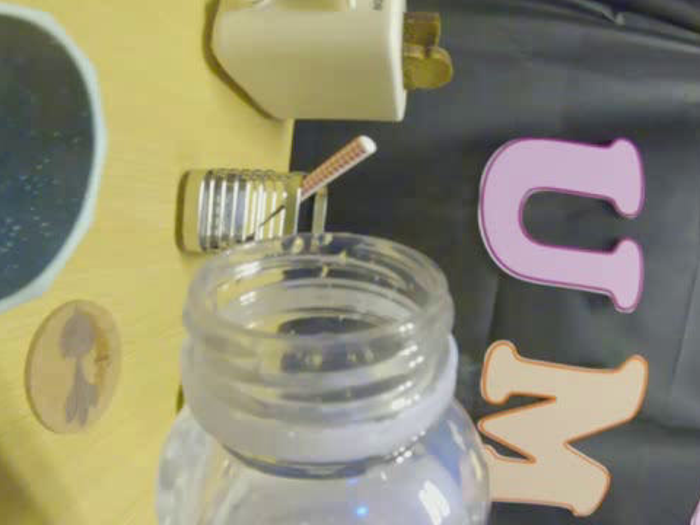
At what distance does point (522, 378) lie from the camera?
776 millimetres

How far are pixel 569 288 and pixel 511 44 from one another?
1.816 ft

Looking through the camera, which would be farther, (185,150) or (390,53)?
(185,150)

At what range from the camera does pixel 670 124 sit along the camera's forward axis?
77.9 cm

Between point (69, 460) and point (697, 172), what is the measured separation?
42.88 inches

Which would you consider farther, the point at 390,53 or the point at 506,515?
the point at 506,515

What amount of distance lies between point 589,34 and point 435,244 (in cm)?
63.9

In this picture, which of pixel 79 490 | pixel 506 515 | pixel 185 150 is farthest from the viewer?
pixel 506 515

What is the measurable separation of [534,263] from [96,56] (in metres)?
0.736

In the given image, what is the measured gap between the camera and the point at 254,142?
1.831 feet

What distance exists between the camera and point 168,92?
1.154 feet

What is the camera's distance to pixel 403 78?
1.595 ft

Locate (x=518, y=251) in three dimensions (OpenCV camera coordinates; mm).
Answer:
(290, -30, 795)

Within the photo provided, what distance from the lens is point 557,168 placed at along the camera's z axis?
80.0 cm

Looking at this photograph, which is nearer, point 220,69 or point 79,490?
point 79,490

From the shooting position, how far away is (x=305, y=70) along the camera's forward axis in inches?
15.42

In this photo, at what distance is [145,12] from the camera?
28.9 centimetres

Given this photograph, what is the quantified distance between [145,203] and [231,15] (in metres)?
0.195

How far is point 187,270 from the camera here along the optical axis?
0.415 metres

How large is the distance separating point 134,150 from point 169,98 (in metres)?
0.072

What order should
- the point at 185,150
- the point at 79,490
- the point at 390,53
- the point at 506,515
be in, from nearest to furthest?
the point at 79,490
the point at 390,53
the point at 185,150
the point at 506,515

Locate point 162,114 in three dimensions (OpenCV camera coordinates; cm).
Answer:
(-14.7, -14.3, 35.0)

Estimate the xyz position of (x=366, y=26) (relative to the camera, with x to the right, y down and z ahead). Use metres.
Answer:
(0.014, -0.216, 0.336)
